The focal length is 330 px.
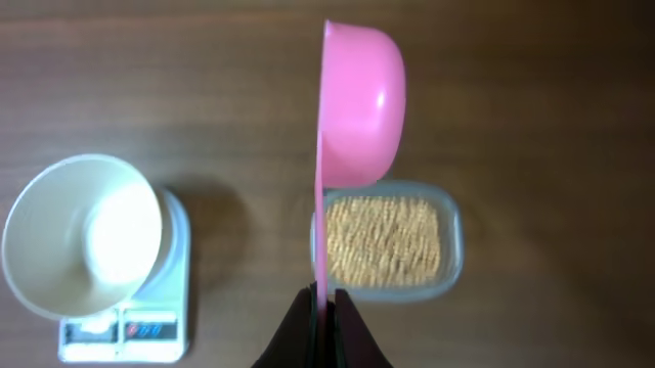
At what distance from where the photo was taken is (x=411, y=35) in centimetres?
48.5

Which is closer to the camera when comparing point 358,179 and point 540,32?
point 358,179

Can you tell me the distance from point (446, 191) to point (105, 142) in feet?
1.57

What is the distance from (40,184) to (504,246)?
54.4cm

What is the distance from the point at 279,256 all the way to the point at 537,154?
1.210 feet

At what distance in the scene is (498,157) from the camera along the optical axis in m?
0.44

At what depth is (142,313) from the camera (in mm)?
399

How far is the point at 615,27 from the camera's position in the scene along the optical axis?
47.7 centimetres

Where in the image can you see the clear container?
(449, 240)

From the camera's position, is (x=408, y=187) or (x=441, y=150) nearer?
(x=408, y=187)

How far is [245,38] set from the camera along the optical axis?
493 millimetres

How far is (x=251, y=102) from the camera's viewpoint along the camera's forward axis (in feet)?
1.55

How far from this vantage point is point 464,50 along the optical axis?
477 mm

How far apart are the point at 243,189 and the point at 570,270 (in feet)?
1.41

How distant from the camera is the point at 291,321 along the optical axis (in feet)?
0.24

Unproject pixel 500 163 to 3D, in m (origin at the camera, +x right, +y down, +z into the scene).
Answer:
(0.237, -0.027, 0.442)

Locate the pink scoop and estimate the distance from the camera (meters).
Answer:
[360,102], 0.108 meters

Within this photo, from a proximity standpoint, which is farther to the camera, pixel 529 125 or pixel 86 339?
pixel 529 125

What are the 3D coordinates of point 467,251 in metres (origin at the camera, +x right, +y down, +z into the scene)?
(0.182, 0.087, 0.420)
